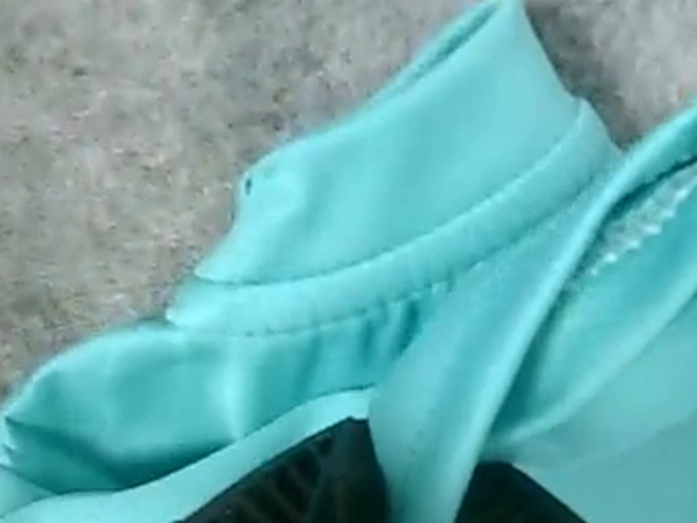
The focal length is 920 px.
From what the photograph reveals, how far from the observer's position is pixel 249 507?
0.110 m

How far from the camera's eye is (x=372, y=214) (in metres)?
0.140

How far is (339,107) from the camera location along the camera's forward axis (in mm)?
153

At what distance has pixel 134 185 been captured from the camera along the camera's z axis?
0.158 m

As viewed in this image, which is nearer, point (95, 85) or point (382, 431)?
point (382, 431)

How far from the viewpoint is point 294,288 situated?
14.3 centimetres

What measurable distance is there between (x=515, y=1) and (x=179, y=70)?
2.13 inches

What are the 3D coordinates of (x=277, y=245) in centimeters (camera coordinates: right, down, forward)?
(-1.1, -0.2, 14.2)

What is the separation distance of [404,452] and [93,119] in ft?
0.245

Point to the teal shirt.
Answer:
(681,421)

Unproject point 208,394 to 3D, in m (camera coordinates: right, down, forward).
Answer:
(-0.022, 0.021, 0.148)

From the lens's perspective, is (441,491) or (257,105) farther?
(257,105)

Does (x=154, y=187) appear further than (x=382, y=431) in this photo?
Yes

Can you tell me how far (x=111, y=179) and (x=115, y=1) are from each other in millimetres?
28

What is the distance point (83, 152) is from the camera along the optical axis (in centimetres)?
15.7

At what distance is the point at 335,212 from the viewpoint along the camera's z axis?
0.140m

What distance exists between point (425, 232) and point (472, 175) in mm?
11

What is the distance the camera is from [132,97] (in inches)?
6.07
